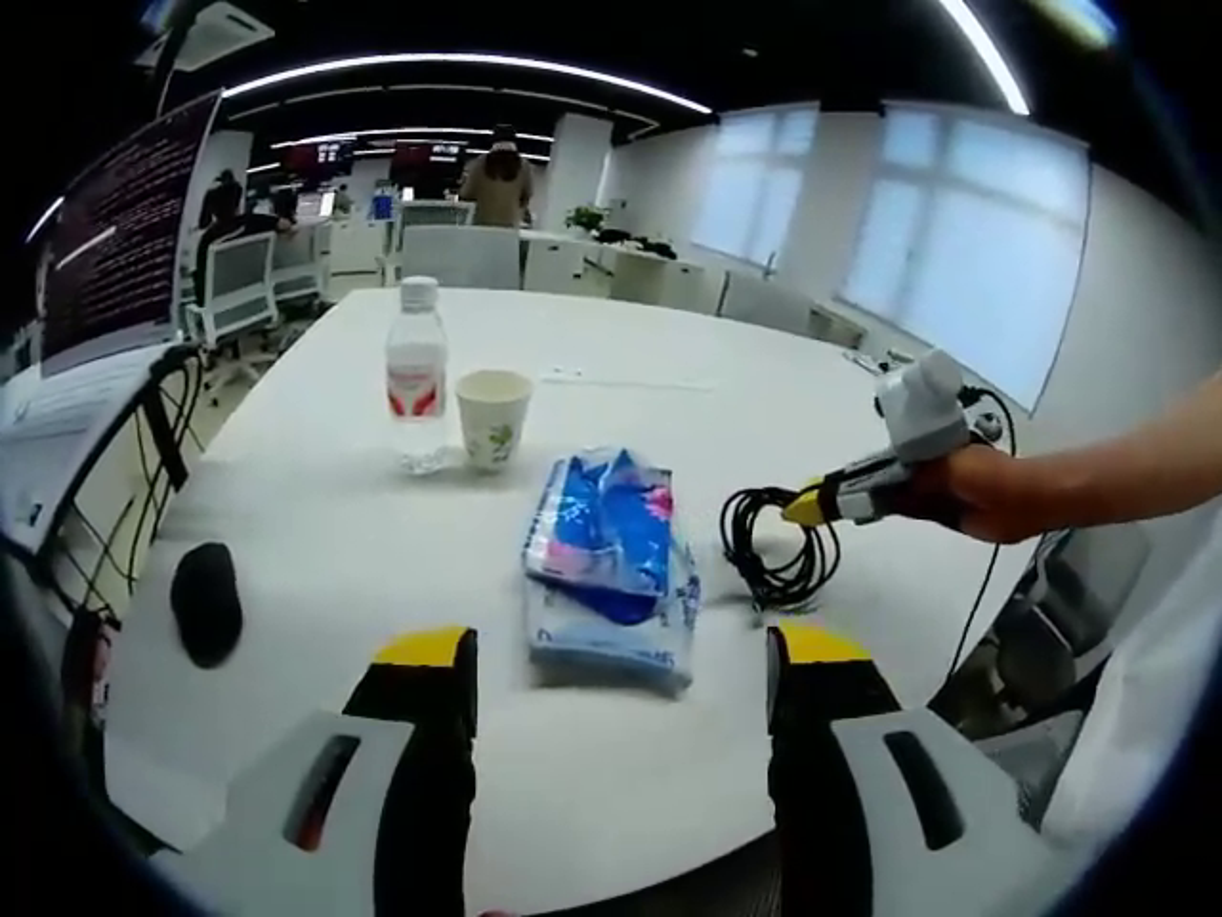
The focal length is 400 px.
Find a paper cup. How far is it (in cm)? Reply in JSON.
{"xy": [495, 415], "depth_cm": 33.1}
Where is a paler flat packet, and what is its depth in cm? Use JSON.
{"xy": [608, 640], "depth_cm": 23.4}
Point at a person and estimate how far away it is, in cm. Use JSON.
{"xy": [501, 184], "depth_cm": 209.3}
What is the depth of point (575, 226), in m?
3.309
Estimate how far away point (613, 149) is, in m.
5.478
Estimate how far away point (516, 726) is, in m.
0.185
